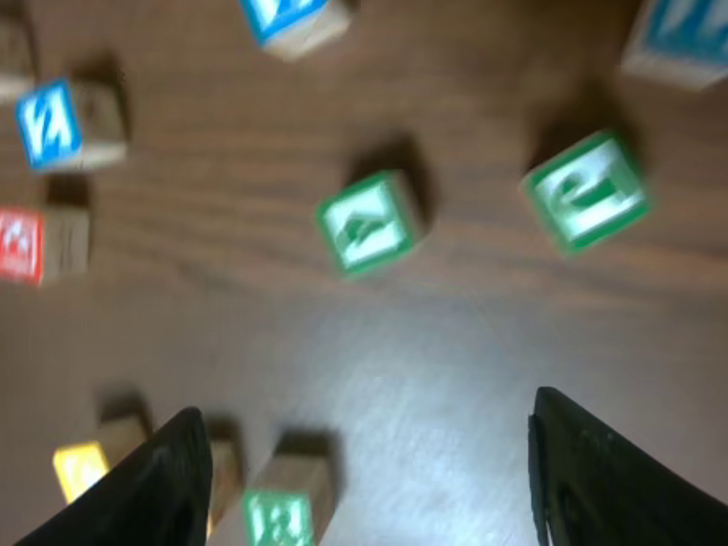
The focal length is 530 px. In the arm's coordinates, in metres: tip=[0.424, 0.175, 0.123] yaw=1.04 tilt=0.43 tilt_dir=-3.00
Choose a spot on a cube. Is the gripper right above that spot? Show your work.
Cube: pixel (298, 12)
Going straight down, the gripper lands at: (444, 306)
Error right in the image ≈ -0.050 m
Error up in the image ≈ 0.111 m
Image right, in the arm's axes = (cos(yaw), sin(yaw)) = (cos(1.04), sin(1.04)) = (0.506, 0.862)
Image up, in the arm's axes = (-sin(yaw), cos(yaw)) = (-0.862, 0.506)
Move = error right × image right + error up × image up = -0.050 × (0.506, 0.862) + 0.111 × (-0.862, 0.506) = (-0.121, 0.013) m
New position = tip + move = (0.424, 0.175) + (-0.121, 0.013) = (0.303, 0.188) m
Length of the move = √((-0.121)² + 0.013²) = 0.122 m
Lined up (within 0.02 m)? 0.122 ≥ 0.02, so no
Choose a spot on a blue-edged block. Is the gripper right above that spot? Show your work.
Blue-edged block: pixel (65, 114)
Going straight down, the gripper lands at: (444, 306)
Error right in the image ≈ -0.157 m
Error up in the image ≈ 0.080 m
Image right, in the arm's axes = (cos(yaw), sin(yaw)) = (cos(1.04), sin(1.04)) = (0.506, 0.862)
Image up, in the arm's axes = (-sin(yaw), cos(yaw)) = (-0.862, 0.506)
Move = error right × image right + error up × image up = -0.157 × (0.506, 0.862) + 0.080 × (-0.862, 0.506) = (-0.148, -0.095) m
New position = tip + move = (0.424, 0.175) + (-0.148, -0.095) = (0.276, 0.080) m
Length of the move = √((-0.148)² + (-0.095)²) = 0.176 m
Lined up (within 0.02 m)? 0.176 ≥ 0.02, so no
